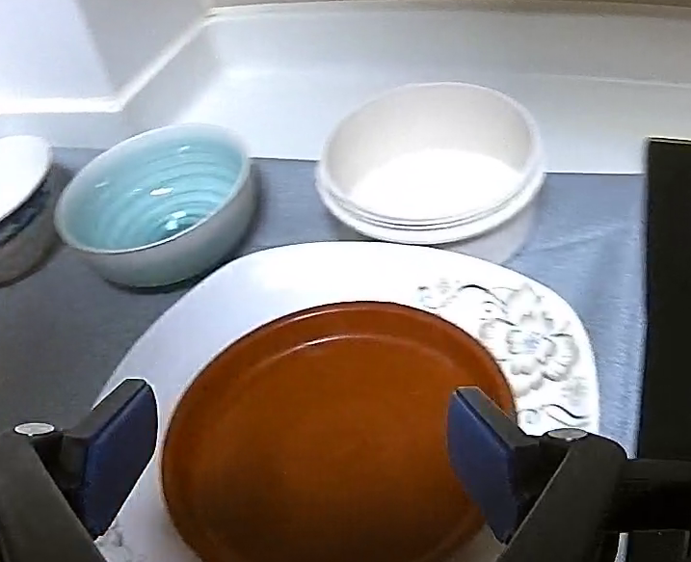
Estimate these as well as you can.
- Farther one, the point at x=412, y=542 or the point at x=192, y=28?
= point at x=192, y=28
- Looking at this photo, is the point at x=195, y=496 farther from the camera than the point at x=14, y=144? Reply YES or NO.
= NO
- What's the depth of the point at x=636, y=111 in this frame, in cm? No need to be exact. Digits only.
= 46
